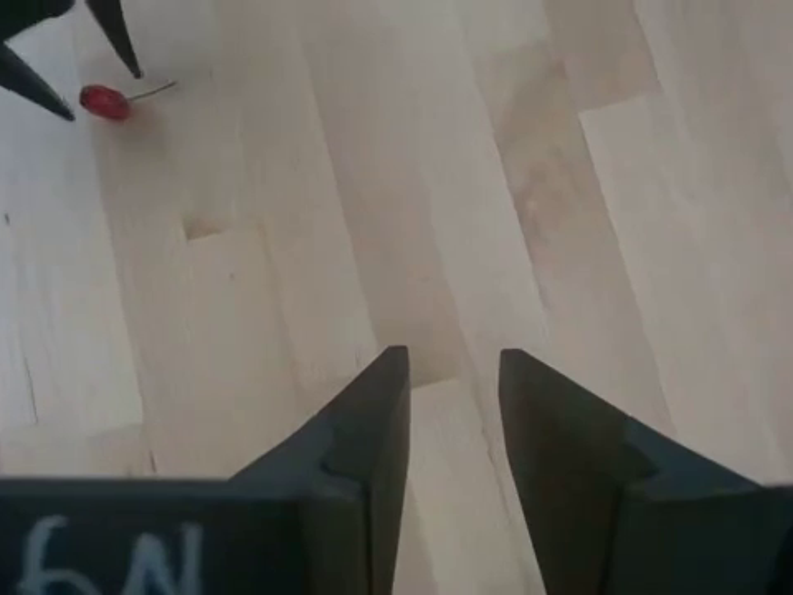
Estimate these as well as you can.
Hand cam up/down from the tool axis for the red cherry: up
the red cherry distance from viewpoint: 0.308 metres
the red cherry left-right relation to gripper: left
